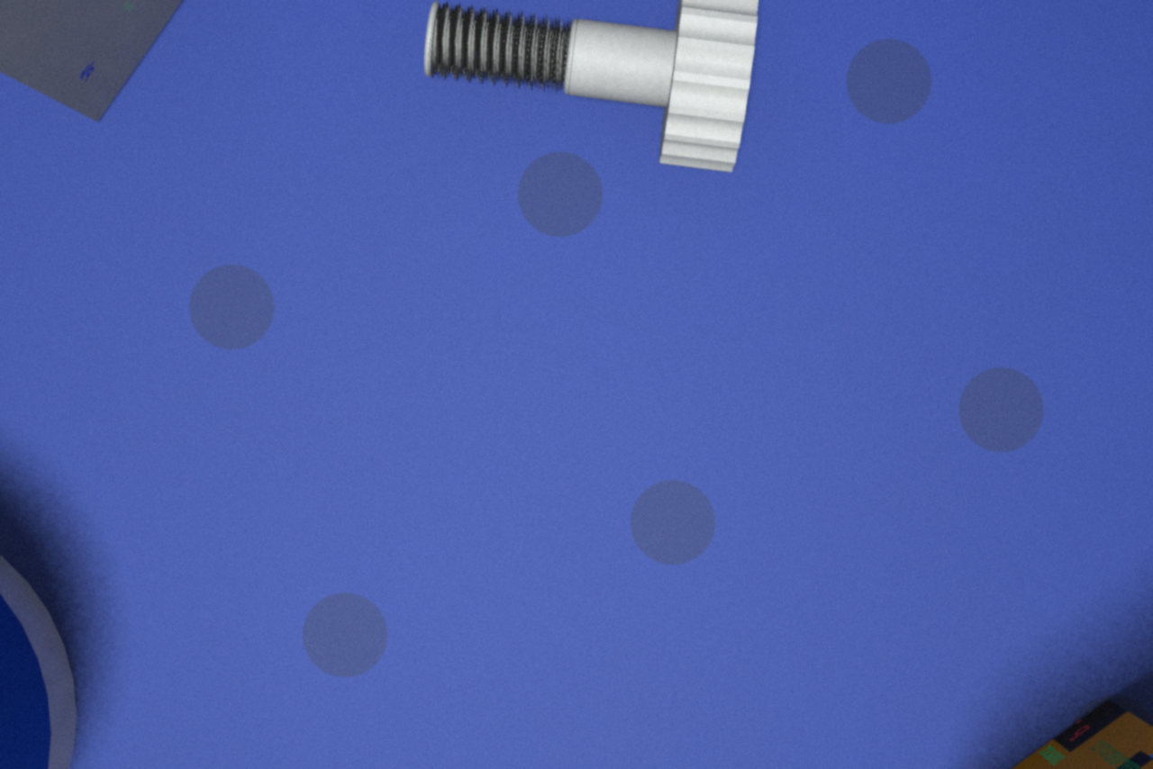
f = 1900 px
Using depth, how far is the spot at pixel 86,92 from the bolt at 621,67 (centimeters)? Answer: roughly 8.2 centimeters
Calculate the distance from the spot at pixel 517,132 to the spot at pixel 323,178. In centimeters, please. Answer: roughly 3.2 centimeters
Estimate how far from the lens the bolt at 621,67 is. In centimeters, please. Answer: roughly 28.4 centimeters
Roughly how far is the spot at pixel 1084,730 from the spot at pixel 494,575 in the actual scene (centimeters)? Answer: roughly 9.6 centimeters
